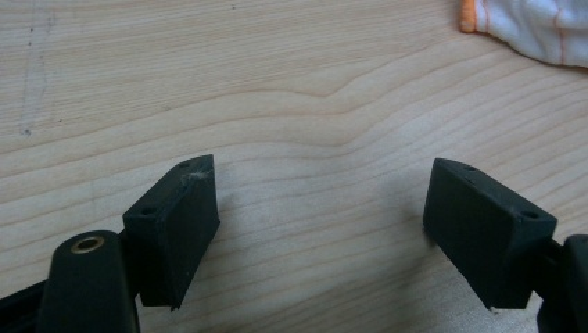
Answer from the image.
Question: How far is the spot at pixel (291, 260) from me, looking through this camera, in mm?
Answer: 97

Question: From the camera's point of view, is the spot at pixel (135, 181) more than 80 mm away? True or false?
Answer: true

Question: Depth check: is the spot at pixel (169, 158) in front of the spot at pixel (143, 39) from the camera's point of view? True or false?
Answer: true

Question: ok so the spot at pixel (162, 315) and the spot at pixel (531, 82), which one is further away from the camera in this shot
Answer: spot at pixel (531, 82)

Question: What is the distance between the camera and the spot at pixel (365, 299), in mm?
Answer: 92

